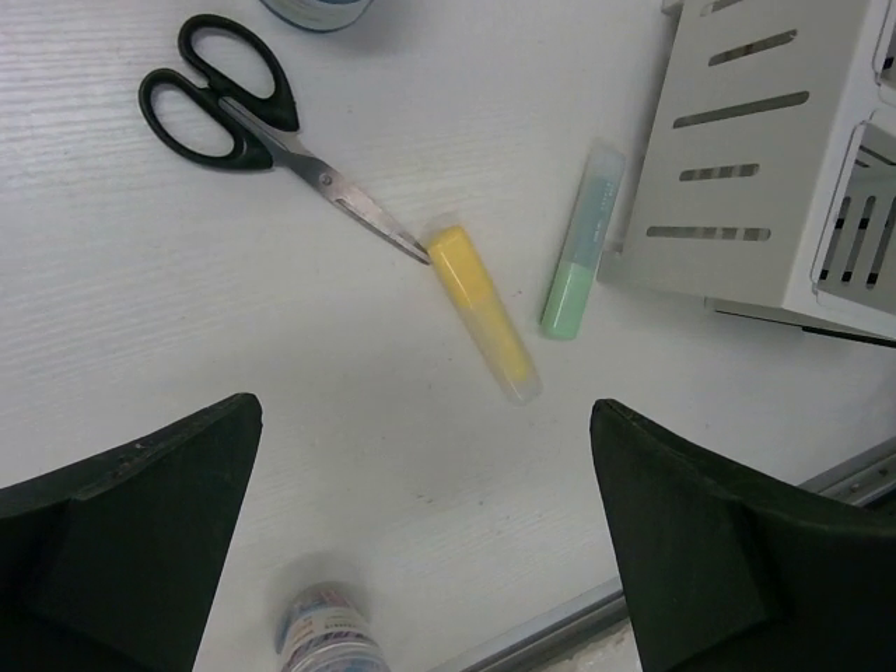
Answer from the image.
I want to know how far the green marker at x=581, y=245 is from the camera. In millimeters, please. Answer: 327 mm.
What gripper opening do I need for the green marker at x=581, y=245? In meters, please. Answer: 0.023 m.
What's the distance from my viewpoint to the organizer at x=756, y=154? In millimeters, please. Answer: 258 mm.
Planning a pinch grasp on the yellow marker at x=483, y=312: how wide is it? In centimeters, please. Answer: 2.5 cm.
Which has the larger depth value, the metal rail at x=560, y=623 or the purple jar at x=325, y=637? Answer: The metal rail.
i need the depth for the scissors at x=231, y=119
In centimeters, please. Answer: 25.1 cm.
